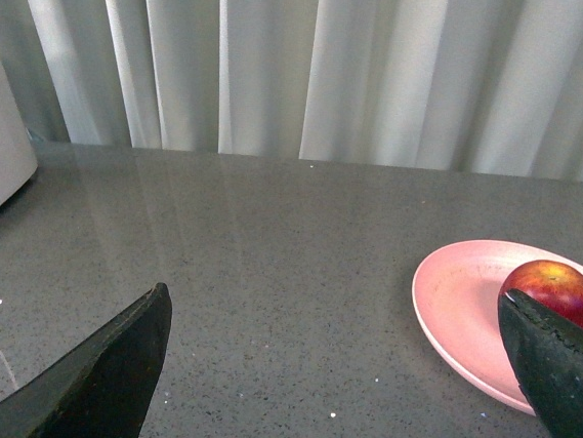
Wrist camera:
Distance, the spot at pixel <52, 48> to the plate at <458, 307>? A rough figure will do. Close to 75 cm.
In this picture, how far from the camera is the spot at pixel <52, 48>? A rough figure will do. Around 69 cm.
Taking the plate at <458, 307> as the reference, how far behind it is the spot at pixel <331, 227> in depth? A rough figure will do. About 13 cm.
